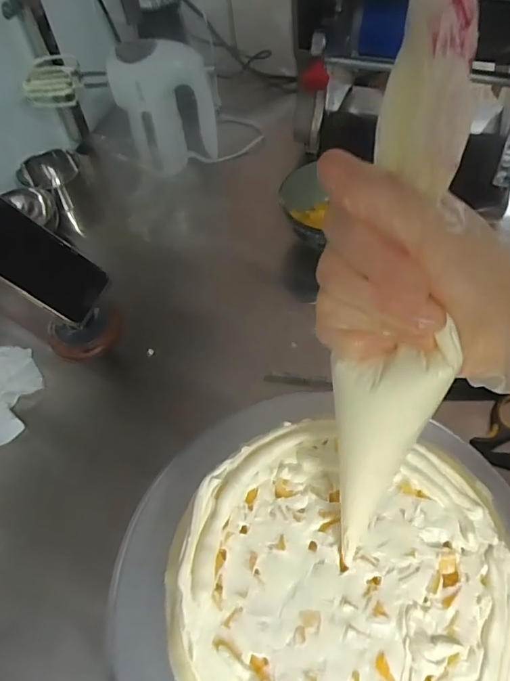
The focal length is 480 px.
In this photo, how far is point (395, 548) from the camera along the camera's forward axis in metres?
0.26

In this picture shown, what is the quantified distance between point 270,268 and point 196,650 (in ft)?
2.87

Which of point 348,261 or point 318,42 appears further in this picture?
point 318,42

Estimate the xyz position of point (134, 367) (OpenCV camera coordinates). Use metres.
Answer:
(-0.256, 0.058, 1.024)

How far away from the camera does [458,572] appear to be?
25.6 centimetres

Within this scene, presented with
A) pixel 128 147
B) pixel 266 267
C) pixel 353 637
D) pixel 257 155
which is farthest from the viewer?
pixel 266 267

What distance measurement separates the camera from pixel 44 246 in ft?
1.73

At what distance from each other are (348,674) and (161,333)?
2.813 ft

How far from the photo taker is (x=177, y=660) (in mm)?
250

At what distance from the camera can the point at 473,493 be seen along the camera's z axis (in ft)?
0.93

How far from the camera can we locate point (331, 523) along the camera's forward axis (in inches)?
10.74

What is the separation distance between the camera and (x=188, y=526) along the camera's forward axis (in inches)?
11.17

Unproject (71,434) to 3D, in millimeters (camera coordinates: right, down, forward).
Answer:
(-352, 179, 927)

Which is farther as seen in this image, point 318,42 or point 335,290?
point 318,42

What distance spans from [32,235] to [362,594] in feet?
1.53

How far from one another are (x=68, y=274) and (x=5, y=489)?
1.662 feet

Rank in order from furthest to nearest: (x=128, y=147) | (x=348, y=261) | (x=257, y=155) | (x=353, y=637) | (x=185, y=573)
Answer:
(x=257, y=155) → (x=128, y=147) → (x=185, y=573) → (x=353, y=637) → (x=348, y=261)

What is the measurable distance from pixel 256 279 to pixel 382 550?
83.1cm

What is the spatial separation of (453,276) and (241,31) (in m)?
0.94

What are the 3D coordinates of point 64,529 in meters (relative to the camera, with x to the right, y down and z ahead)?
(-0.346, 0.342, 0.879)

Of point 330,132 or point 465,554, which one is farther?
point 330,132

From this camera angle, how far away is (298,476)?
0.944ft

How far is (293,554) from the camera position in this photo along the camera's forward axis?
264mm
